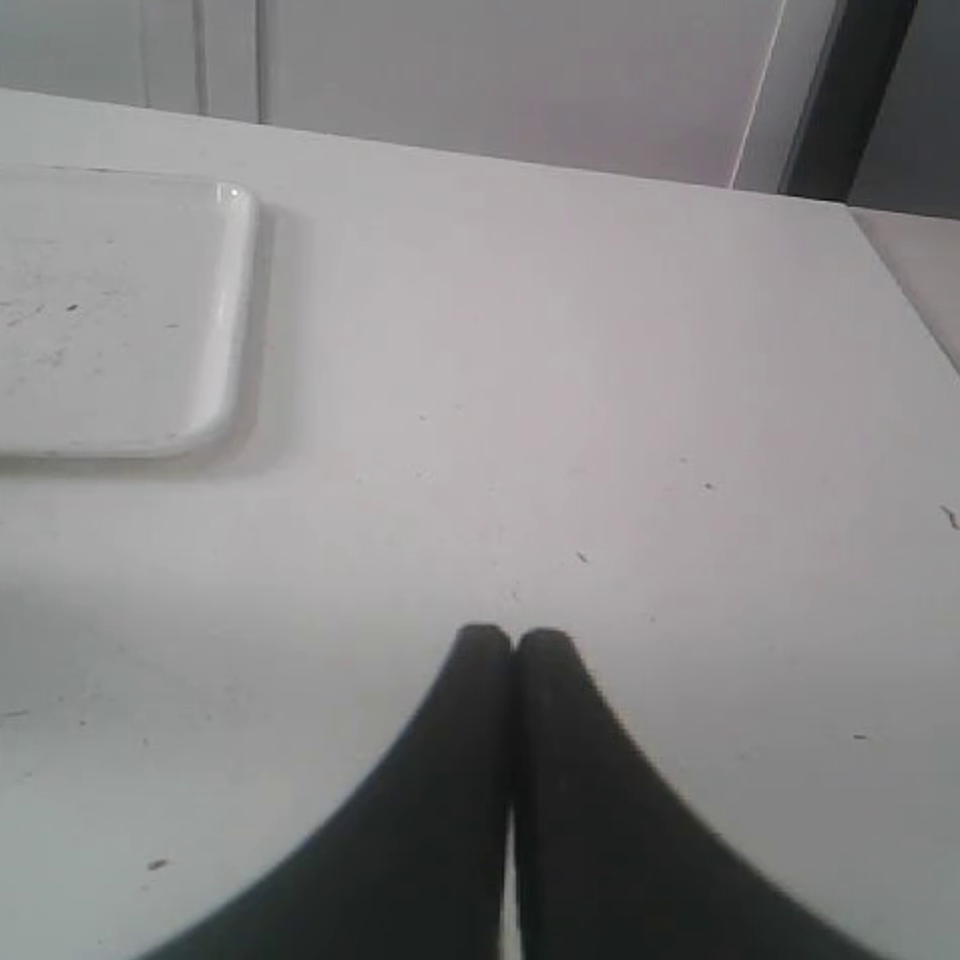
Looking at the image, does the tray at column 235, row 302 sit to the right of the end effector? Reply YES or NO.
NO
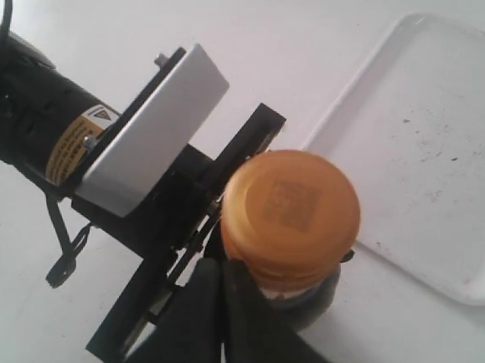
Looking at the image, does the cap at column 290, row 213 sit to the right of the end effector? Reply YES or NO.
YES
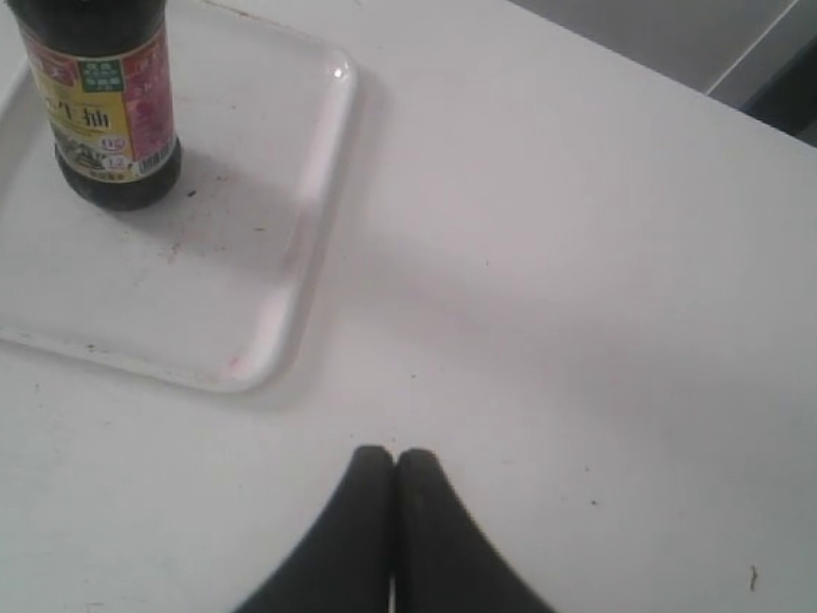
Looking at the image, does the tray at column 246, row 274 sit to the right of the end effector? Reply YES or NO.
NO
